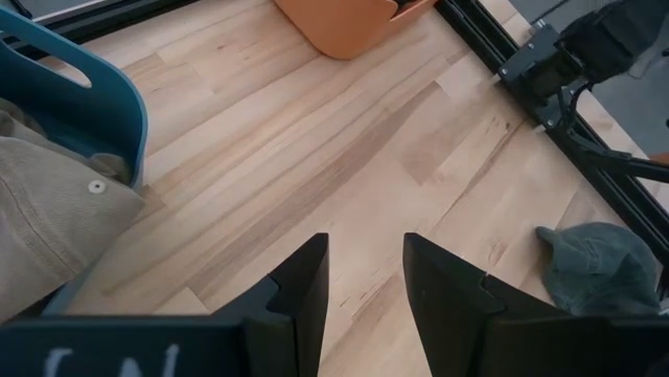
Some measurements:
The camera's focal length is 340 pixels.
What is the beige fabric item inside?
The beige fabric item is in the blue container.
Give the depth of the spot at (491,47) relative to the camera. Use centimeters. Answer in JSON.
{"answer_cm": 54.6}
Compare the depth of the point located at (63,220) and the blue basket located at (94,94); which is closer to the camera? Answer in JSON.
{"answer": "point located at (63,220)"}
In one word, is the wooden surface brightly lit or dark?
Bright
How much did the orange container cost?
Can't tell from the photo.
